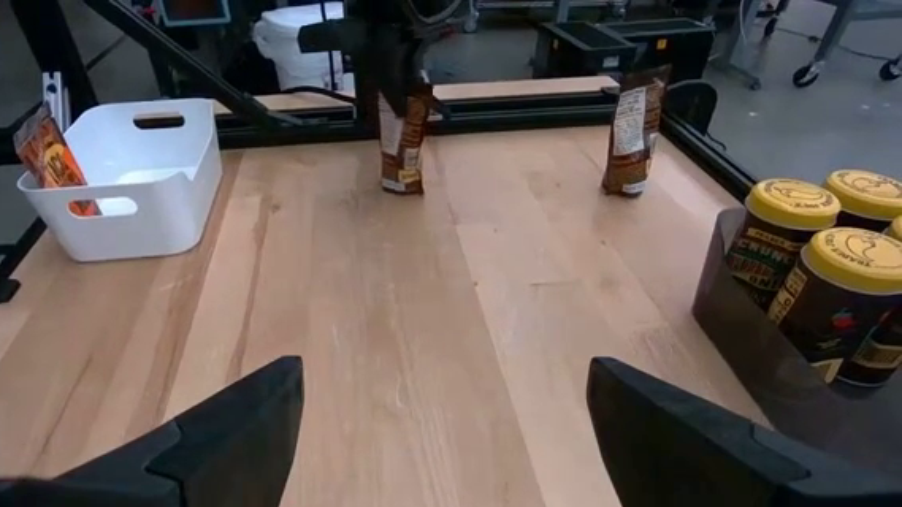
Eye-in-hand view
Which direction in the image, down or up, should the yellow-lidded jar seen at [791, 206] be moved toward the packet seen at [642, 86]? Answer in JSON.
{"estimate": "up"}

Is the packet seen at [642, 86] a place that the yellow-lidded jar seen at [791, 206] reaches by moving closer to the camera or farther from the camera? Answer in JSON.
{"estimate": "farther"}

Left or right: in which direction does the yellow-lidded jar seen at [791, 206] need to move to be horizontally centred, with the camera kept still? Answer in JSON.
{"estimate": "left"}

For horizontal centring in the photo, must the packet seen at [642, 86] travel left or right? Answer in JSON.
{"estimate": "left"}

